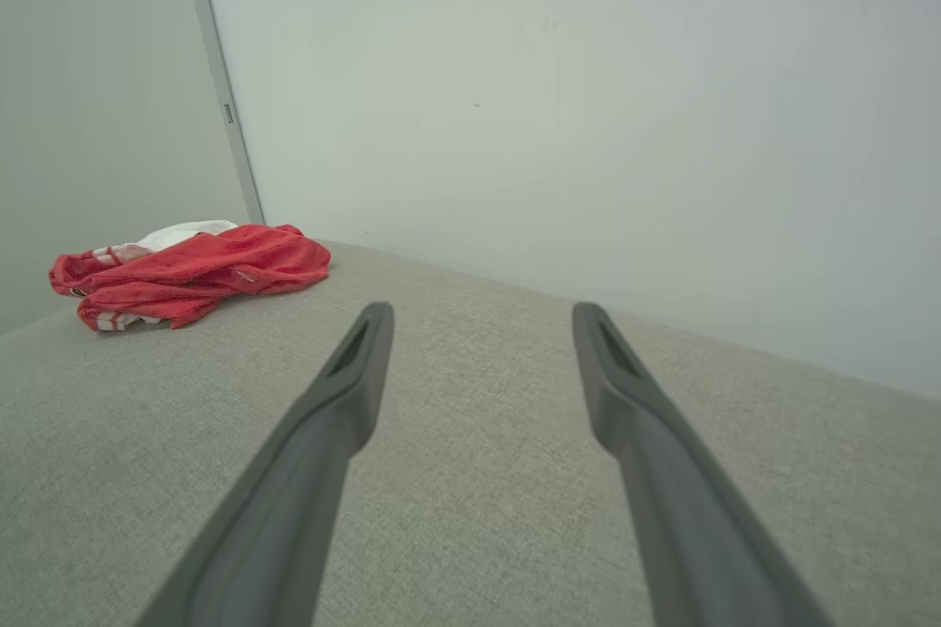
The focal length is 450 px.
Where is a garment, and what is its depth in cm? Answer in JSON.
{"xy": [192, 271], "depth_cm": 39.9}
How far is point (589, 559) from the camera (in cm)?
19.7
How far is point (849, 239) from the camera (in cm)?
44.0
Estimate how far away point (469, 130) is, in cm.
64.4
